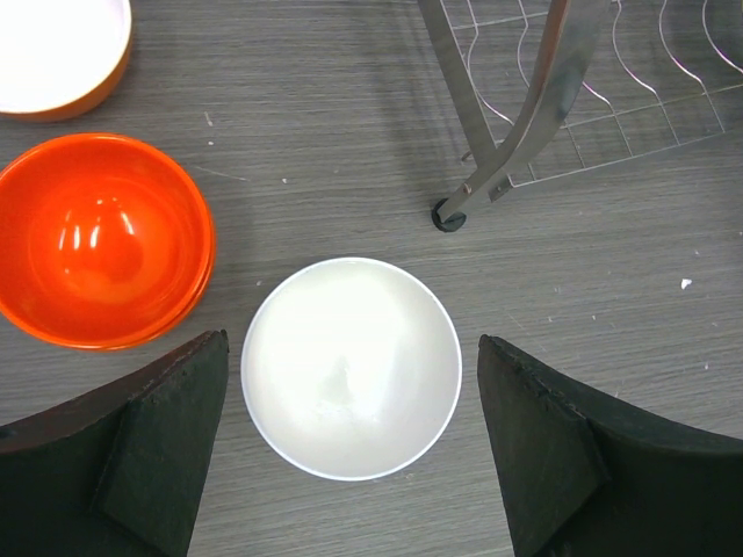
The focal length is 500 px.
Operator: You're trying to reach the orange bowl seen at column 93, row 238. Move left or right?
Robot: Confirmed: left.
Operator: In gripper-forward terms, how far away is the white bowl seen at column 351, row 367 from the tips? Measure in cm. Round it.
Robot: About 8cm, forward only.
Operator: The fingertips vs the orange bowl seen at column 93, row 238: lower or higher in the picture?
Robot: In the picture, the fingertips appear lower than the orange bowl seen at column 93, row 238.
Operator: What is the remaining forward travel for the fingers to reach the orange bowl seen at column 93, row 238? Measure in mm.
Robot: I'd say 113mm.
